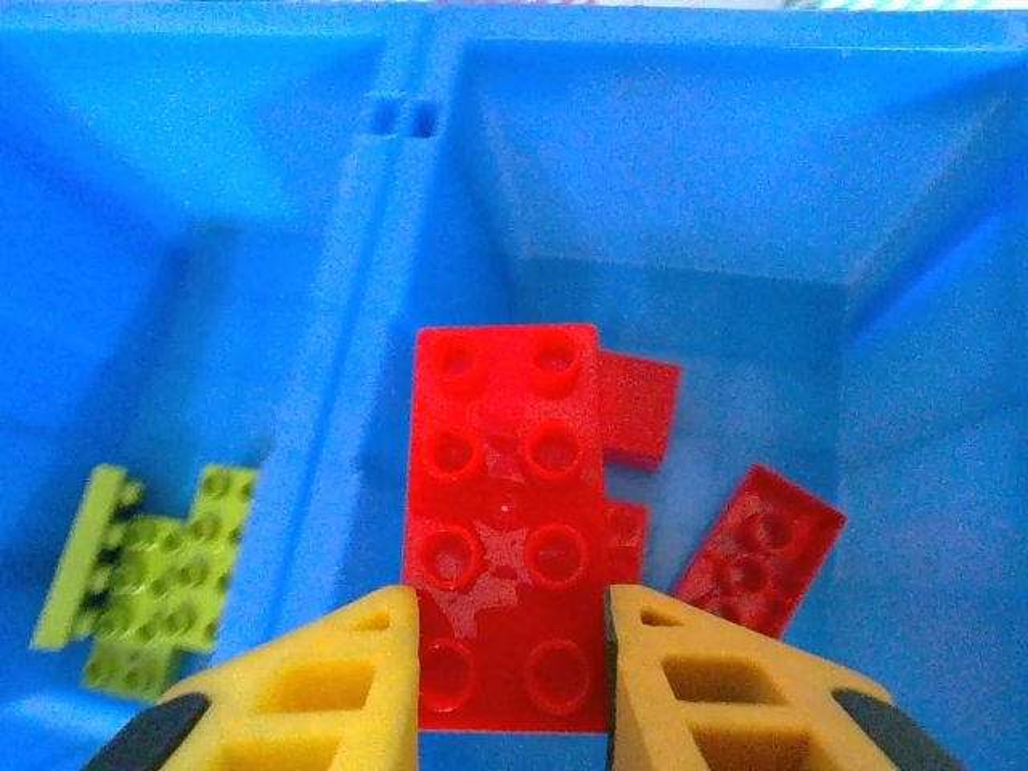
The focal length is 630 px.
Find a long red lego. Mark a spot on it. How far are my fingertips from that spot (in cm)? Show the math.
Where the fingertips would meet: pixel (516, 625), depth ≈ 9.3 cm
Long red lego: pixel (506, 482), depth ≈ 9.3 cm
Ahead = object depth - fingertip depth = 9.3 - 9.3 = 0.0 cm
Right of the fingertips ≈ -0.1 cm
Down from the fingertips ≈ -2.1 cm
Distance = sqrt(ahead^2 + right^2 + down^2) = sqrt(0.0^2 + (-0.1)^2 + (-2.1)^2) = 2.1 cm
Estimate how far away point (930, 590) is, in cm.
14.8
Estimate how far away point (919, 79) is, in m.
0.153
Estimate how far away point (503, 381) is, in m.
0.098
